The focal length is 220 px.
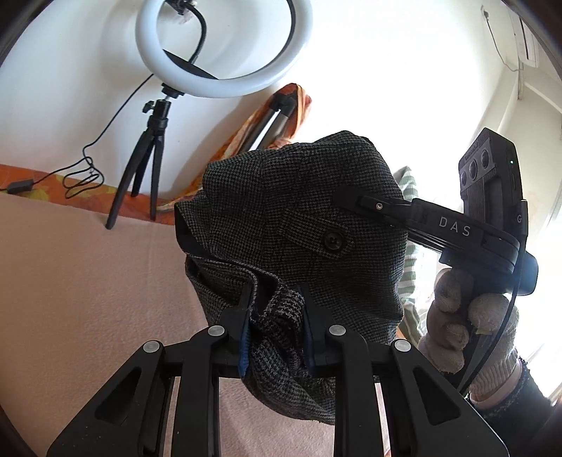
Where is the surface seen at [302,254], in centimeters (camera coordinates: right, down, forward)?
(1.9, 1.5, 16.1)

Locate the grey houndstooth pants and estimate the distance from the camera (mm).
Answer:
[299,225], 161 mm

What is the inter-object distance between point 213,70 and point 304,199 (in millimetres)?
311

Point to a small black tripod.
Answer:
(141, 166)

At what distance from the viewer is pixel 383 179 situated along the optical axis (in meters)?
0.15

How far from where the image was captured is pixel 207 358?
2.39 inches

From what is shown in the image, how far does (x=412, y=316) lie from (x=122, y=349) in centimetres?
75.5

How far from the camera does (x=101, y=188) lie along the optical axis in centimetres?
30.9

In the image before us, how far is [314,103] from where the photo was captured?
40.5cm

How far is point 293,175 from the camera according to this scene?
16.0 centimetres

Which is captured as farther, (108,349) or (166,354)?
(108,349)

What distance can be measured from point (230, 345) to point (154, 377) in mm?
31

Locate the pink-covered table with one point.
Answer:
(87, 280)

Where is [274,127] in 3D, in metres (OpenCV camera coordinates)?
(-0.005, -0.182, 0.341)

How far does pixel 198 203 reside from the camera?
0.572 ft

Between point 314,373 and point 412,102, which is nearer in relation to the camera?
point 314,373

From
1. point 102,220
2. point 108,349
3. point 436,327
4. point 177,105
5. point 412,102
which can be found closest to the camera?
point 436,327

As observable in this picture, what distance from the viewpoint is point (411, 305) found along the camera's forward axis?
1.961 feet

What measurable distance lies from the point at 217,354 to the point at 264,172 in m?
0.13

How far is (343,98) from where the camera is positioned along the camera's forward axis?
418mm
